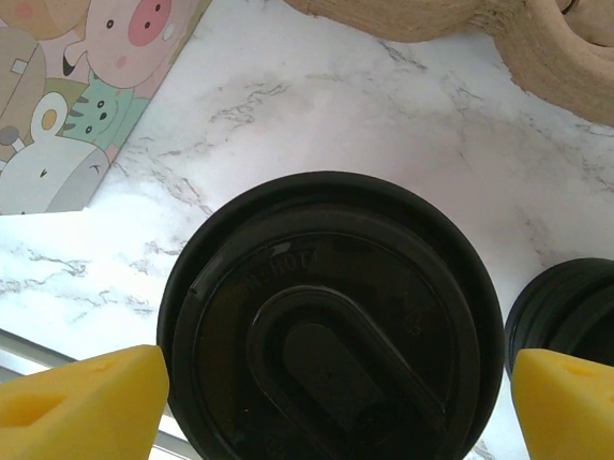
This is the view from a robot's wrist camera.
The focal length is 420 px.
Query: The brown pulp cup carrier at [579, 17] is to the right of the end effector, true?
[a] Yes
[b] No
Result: a
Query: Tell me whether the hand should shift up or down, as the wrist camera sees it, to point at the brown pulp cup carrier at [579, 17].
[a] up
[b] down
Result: a
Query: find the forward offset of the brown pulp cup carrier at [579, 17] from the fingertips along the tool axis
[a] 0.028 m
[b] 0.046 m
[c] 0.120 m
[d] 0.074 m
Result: c
